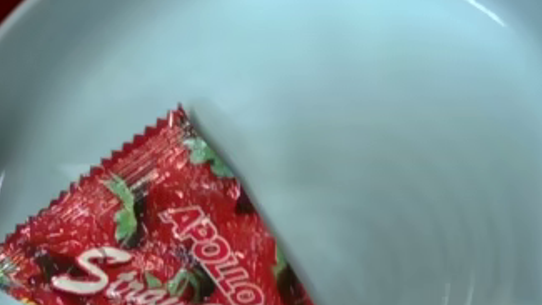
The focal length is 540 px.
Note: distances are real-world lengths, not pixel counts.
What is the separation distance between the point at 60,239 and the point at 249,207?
0.04 m

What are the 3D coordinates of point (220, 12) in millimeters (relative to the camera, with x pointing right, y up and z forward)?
(-11, 31, 124)

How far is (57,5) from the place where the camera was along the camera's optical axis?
4.40 inches

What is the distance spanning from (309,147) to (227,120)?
21mm

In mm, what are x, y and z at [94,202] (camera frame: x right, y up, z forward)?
(-40, -11, 121)

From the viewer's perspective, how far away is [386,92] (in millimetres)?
134

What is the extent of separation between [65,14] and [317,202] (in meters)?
0.07

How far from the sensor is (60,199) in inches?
4.76

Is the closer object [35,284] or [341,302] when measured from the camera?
[35,284]

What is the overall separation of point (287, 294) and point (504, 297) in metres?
0.07

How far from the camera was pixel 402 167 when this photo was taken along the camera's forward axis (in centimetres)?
13.8

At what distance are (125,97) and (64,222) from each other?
0.03m

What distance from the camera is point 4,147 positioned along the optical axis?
0.12 m

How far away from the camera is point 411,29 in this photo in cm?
13.1

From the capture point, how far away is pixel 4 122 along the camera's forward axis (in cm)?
11.6

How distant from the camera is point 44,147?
0.403ft

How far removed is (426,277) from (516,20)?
6.8 centimetres

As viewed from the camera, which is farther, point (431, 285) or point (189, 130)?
point (431, 285)

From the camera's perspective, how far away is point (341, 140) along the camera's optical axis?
0.13 meters

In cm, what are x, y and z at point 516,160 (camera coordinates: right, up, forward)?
(6.4, -0.2, 14.2)

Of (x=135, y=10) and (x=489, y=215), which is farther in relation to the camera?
(x=489, y=215)
